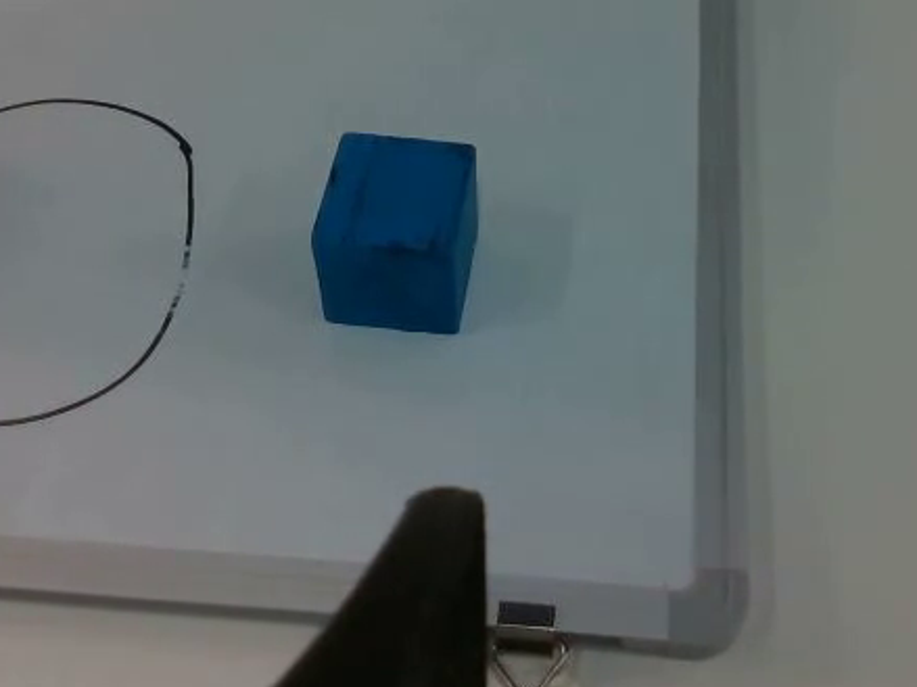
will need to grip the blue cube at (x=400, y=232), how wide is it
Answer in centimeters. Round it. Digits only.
6
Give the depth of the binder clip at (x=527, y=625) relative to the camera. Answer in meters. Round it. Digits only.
0.38
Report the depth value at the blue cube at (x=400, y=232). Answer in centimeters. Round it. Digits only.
42
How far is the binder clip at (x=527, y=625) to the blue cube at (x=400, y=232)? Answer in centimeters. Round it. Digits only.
13
